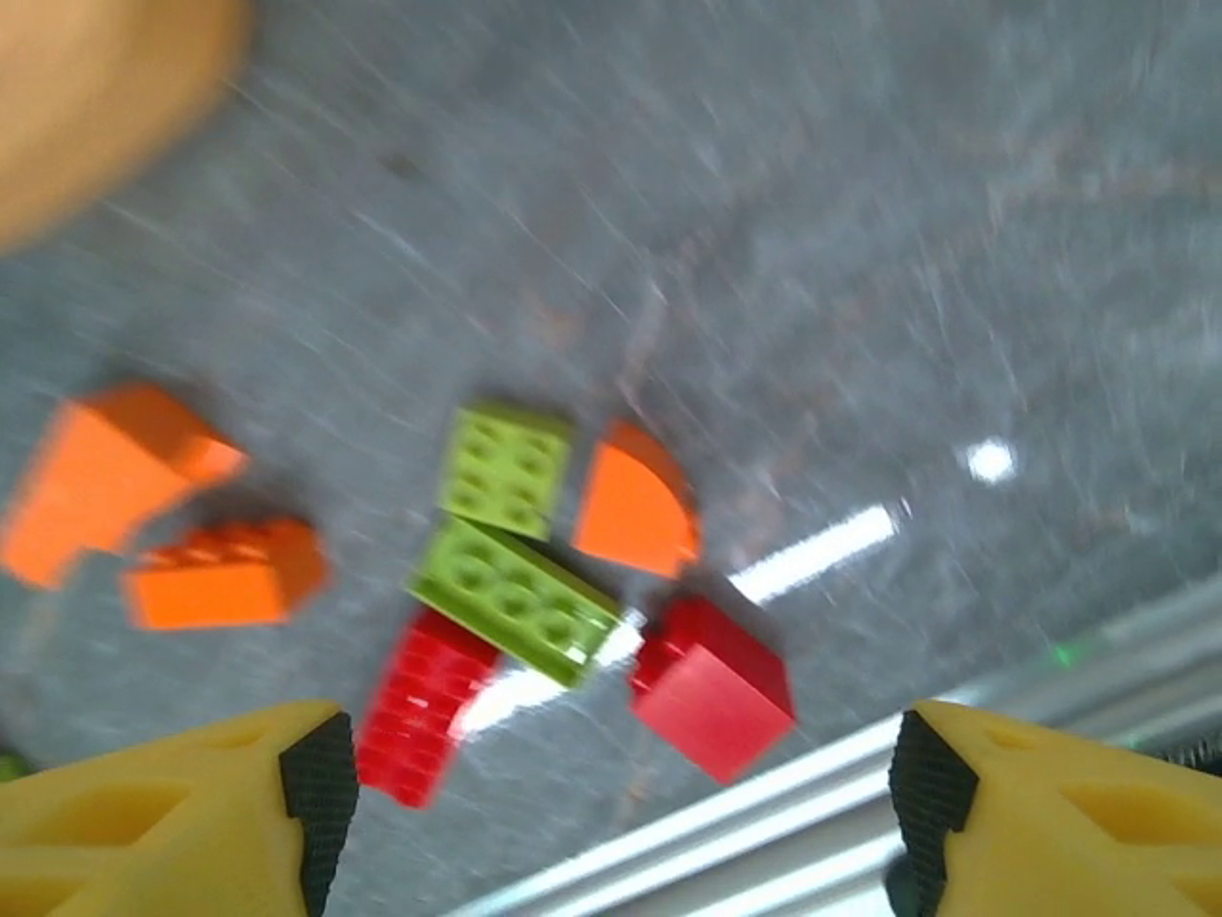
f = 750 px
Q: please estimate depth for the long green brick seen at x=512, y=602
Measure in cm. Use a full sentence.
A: The long green brick seen at x=512, y=602 sits 23.9 cm from the camera.
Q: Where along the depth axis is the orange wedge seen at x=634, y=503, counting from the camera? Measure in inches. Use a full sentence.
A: In this image, the depth of the orange wedge seen at x=634, y=503 is roughly 8.0 in.
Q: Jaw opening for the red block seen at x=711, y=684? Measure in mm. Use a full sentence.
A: The width across the red block seen at x=711, y=684 works out to 51 mm.
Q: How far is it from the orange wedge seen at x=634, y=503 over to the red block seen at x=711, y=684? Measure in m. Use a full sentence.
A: As the crow flies, the orange wedge seen at x=634, y=503 to the red block seen at x=711, y=684 is 0.059 m.
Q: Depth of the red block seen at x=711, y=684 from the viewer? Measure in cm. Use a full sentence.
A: Measured from the camera, the red block seen at x=711, y=684 is 21.5 cm away.
